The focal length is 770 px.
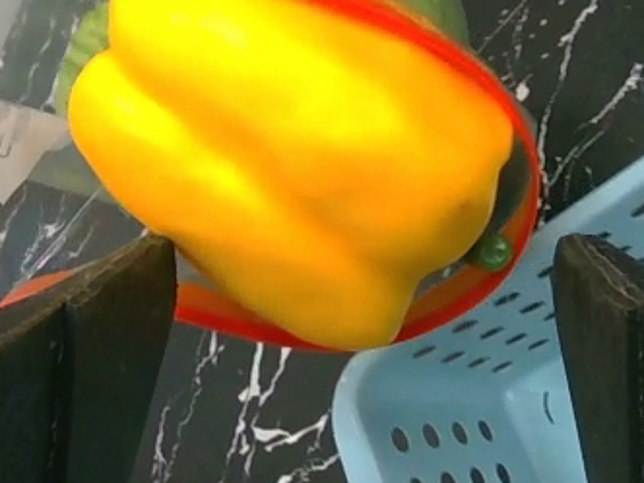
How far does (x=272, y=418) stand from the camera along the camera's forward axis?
0.35 metres

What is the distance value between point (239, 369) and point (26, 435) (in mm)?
277

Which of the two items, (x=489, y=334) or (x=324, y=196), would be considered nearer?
(x=324, y=196)

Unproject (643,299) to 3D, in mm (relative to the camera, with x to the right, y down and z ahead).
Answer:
(44, 8, 102)

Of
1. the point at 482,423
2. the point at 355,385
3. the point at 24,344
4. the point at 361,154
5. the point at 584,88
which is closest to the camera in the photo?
the point at 24,344

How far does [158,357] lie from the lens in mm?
143

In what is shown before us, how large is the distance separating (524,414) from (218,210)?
171mm

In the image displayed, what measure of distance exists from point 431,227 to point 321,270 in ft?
0.07

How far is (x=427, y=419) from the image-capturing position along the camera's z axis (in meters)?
0.24

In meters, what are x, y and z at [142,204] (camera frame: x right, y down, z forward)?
(-0.032, -0.007, 0.143)

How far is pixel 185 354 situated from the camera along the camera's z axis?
0.39m

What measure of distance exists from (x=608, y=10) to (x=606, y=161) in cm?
6.0

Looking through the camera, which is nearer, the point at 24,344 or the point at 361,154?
the point at 24,344

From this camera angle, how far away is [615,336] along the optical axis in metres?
0.11

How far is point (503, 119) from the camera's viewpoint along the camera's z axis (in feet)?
0.45

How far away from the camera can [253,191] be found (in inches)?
5.29

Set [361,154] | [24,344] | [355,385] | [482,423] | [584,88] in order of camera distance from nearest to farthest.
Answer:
[24,344] < [361,154] < [355,385] < [482,423] < [584,88]

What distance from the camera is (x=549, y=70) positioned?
0.944 feet

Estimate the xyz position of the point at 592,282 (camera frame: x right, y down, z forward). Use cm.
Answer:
(4.4, 0.7, 12.1)

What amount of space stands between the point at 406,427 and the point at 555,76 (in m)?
0.15

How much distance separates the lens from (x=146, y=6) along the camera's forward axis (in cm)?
12.9

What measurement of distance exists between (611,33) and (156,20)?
203mm
